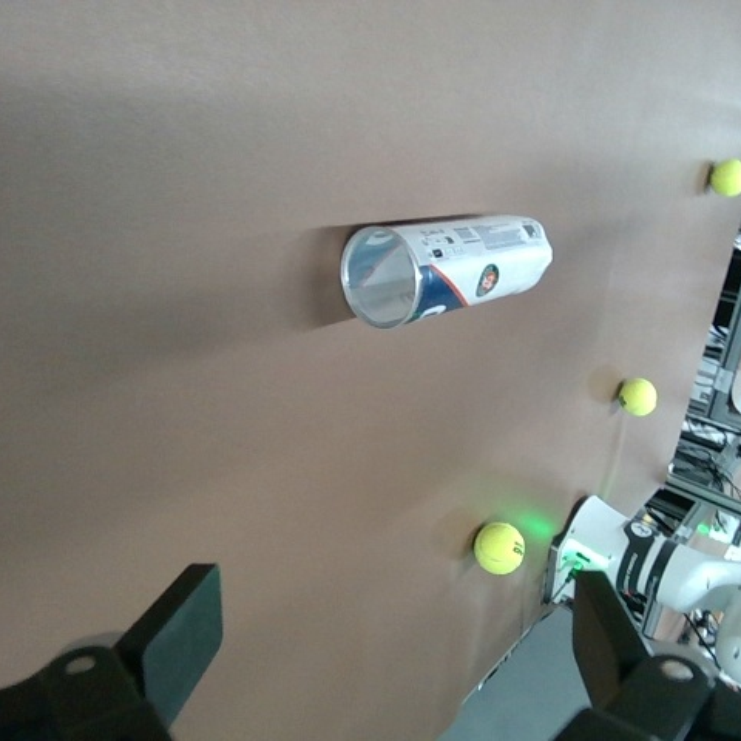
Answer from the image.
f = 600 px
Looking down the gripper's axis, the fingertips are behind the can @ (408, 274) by 268 millimeters.
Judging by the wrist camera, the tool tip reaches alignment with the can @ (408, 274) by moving up.
